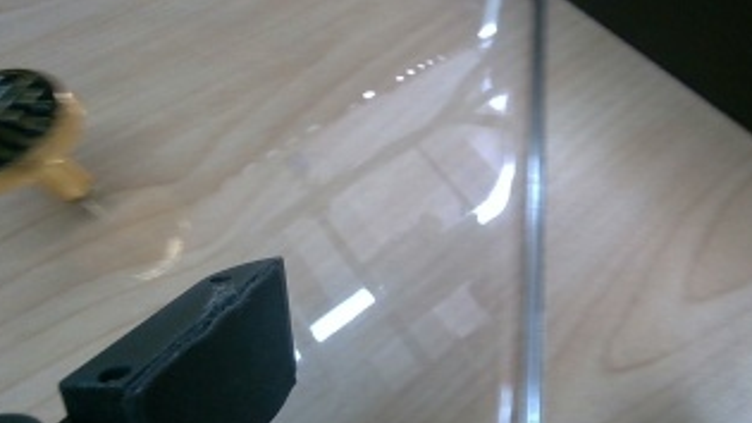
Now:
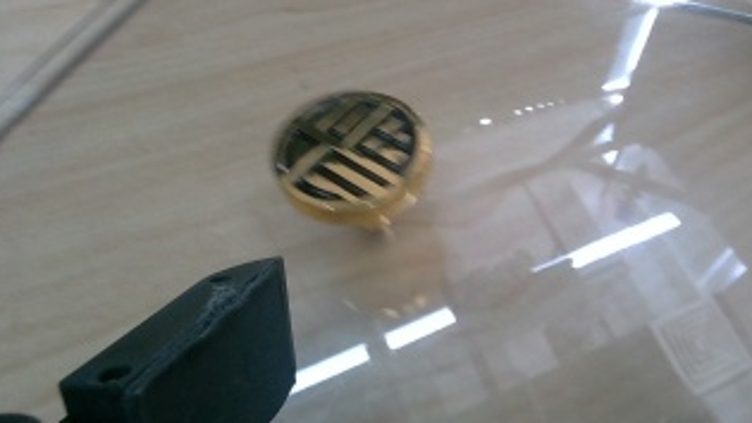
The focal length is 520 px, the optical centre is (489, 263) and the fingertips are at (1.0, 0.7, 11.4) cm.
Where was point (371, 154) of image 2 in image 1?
[12, 124]
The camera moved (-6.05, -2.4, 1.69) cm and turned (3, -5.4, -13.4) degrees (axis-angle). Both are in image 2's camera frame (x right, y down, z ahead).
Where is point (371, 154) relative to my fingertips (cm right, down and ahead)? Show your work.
Match in image 1: (12, 124)
Lens distortion: small
Corrected for the turn = (12, 124) rotated by (-3, 5.4, 13.4) degrees = (139, 70)
Disparity in x = 139 − 371 = -232 px
Pixels from centre = 139 − 489 = -350 px
Depth = (focal length × move right − pixels from centre × move ahead) ÷ disparity = (520 × (-6.05) − (-350) × 1.69) ÷ (-232) = (-3146 − (-591.5)) ÷ (-232) = -2554.5 ÷ (-232) = 11.0 cm
Right of the camera = (x − centre x) × depth ÷ focal length = (371 − 489) × 11.0 ÷ 520 = -2.5 cm
Down from the camera = (y − centre y) × depth ÷ focal length = (154 − 263) × 11.0 ÷ 520 = -2.3 cm
Offset = (right, down, depth) − fingertips = (-2.5, -2.3, 11.0) − (1.0, 0.7, 11.4) = (-3.5, -3.0, -0.4) cm
Between the fingers? no
